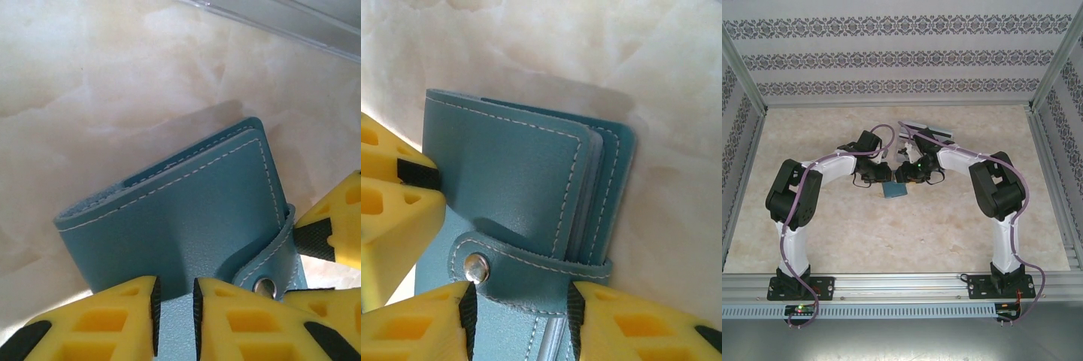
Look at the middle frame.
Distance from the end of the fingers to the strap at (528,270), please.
0.8 cm.
